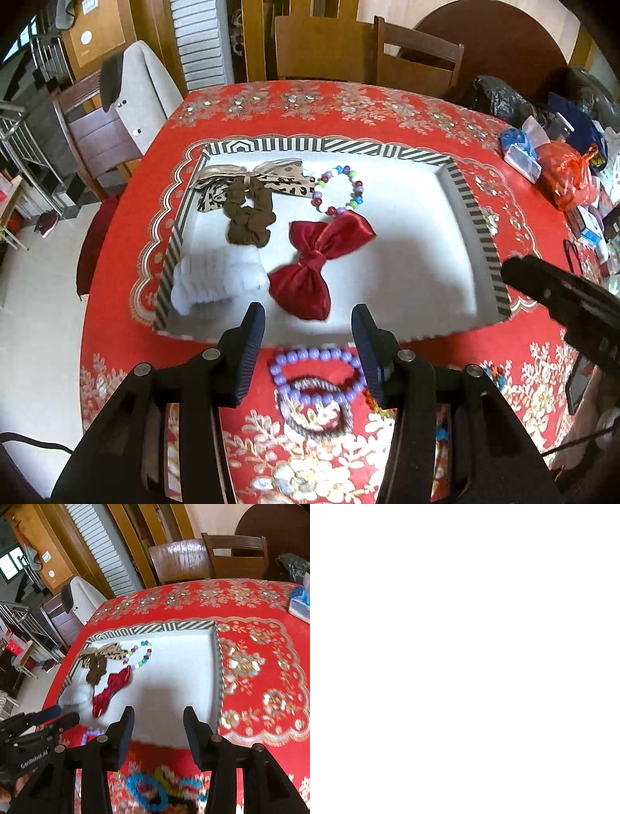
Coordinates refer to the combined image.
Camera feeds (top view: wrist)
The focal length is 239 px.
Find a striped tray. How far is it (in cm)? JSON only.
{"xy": [481, 229], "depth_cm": 22.3}
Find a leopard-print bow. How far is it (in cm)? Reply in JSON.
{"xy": [217, 186], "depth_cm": 24.2}
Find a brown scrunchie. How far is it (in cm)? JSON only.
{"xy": [248, 217], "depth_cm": 22.1}
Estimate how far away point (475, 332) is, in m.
0.197
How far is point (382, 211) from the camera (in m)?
0.257
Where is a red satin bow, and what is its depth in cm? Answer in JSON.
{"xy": [318, 264], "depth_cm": 20.2}
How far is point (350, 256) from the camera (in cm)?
23.0
